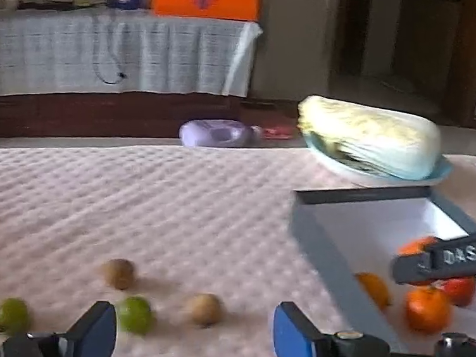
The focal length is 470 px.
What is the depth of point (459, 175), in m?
0.619
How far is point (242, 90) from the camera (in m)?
1.833
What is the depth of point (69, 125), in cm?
184.4
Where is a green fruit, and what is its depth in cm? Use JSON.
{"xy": [135, 314], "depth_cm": 31.9}
